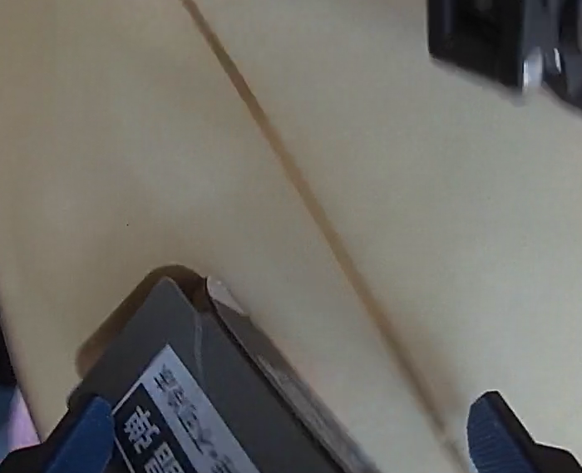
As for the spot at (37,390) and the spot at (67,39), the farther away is the spot at (67,39).
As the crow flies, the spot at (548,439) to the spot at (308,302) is 7.8cm.
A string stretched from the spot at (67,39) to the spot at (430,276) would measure 17.7cm.
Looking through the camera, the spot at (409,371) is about 13.2cm away.
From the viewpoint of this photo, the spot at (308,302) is 14.3cm away.
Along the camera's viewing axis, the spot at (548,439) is 11.8cm out.
